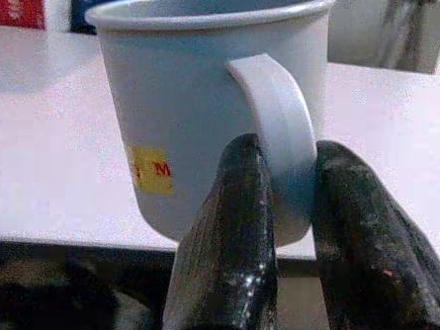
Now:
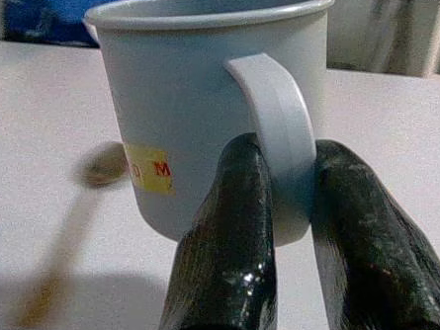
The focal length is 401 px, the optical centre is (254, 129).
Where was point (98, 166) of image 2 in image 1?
hidden
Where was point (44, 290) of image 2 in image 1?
hidden
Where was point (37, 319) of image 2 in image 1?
hidden
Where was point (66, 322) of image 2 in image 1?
hidden
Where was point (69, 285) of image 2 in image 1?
hidden
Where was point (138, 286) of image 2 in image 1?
hidden
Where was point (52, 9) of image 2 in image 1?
hidden
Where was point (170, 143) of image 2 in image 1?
moved
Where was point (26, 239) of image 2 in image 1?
hidden
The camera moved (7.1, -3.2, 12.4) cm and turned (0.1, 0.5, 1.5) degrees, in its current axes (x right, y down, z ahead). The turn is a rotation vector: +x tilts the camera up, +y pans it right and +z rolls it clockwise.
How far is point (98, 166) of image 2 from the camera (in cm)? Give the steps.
Same point in image 1: hidden, so can't triangulate
Depth: about 28.5 cm
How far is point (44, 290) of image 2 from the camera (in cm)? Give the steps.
Same point in image 1: hidden, so can't triangulate
Depth: about 17.7 cm
